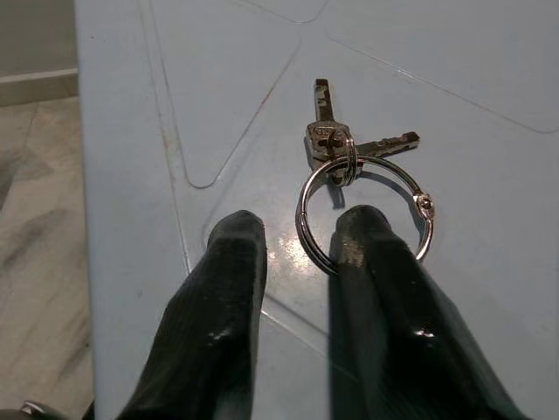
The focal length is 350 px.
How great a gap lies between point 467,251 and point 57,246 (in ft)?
3.22

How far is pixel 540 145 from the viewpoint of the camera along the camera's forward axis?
0.457ft

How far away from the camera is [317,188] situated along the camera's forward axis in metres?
0.12

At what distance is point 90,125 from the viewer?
0.13m

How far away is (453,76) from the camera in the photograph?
15.8 centimetres

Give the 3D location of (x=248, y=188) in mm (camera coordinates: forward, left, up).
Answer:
(121, 10, 6)

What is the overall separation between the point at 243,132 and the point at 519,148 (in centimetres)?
10.8

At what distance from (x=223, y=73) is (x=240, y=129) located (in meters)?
0.03

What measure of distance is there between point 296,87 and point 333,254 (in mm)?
77

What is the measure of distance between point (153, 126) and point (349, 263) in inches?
3.54

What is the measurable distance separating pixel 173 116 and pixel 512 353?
135 millimetres

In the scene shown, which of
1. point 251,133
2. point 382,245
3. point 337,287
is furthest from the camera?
point 251,133

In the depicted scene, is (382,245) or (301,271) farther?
(301,271)

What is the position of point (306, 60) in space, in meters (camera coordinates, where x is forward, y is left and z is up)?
(0.159, -0.013, 0.065)

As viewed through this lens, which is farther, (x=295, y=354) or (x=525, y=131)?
(x=525, y=131)

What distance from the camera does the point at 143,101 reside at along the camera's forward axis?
0.458ft

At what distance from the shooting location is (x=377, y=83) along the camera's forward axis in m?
0.15

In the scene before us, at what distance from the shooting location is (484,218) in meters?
0.12

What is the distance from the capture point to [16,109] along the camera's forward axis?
3.433 feet

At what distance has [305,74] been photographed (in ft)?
0.51

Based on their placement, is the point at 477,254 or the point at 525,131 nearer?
the point at 477,254

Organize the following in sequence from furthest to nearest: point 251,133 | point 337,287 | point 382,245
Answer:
1. point 251,133
2. point 337,287
3. point 382,245

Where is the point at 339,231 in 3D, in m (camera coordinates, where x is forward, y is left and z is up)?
(0.106, -0.018, -0.007)
